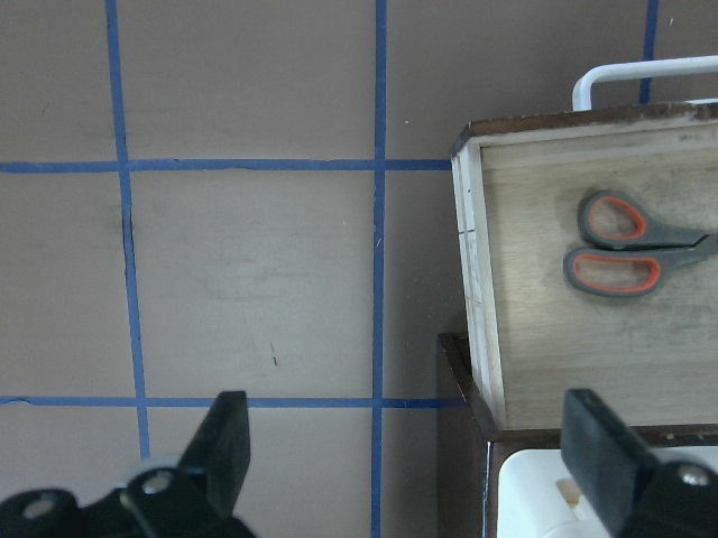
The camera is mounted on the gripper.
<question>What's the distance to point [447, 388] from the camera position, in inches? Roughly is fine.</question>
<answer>18 in.</answer>
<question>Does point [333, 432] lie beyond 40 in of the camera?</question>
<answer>Nope.</answer>
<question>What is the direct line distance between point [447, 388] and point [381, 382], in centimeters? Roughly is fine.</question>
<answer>9 cm.</answer>
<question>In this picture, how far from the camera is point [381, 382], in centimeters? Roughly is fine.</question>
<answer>53 cm.</answer>
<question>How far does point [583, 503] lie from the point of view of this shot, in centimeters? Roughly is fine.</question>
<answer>26 cm.</answer>
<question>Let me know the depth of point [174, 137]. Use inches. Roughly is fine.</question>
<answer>19 in.</answer>
